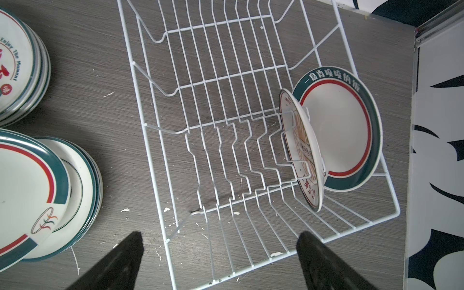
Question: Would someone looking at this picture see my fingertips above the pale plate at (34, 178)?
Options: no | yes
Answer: no

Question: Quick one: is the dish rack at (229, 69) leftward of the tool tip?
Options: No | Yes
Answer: No

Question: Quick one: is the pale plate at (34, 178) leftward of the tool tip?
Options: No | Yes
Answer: Yes

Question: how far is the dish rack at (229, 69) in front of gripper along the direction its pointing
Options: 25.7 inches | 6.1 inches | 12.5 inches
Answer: 12.5 inches

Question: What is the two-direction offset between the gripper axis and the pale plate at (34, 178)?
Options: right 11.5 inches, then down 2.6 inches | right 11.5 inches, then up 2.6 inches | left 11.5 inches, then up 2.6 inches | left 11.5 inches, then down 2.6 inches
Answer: left 11.5 inches, then down 2.6 inches

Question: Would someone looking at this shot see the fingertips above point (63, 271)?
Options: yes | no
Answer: yes

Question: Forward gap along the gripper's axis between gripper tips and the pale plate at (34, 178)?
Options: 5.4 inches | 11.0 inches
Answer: 5.4 inches

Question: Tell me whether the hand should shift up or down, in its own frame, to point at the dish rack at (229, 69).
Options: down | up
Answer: up

